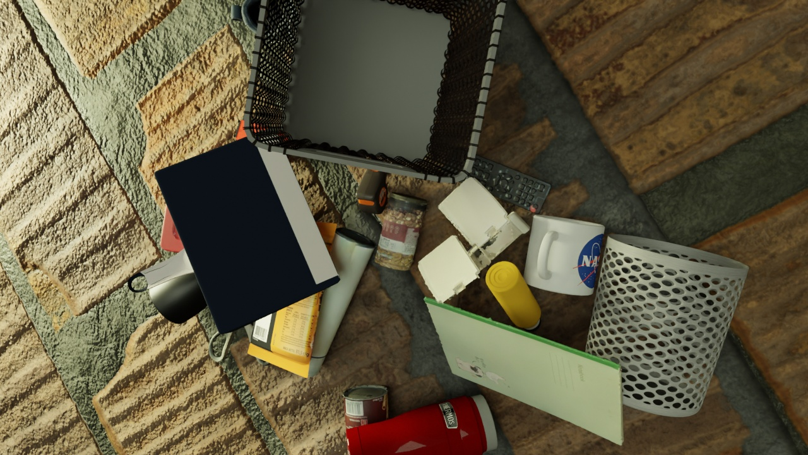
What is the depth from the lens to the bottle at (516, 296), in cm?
76.7
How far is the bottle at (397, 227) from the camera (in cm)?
84.8
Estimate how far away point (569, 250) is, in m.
0.708
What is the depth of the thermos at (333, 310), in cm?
88.6
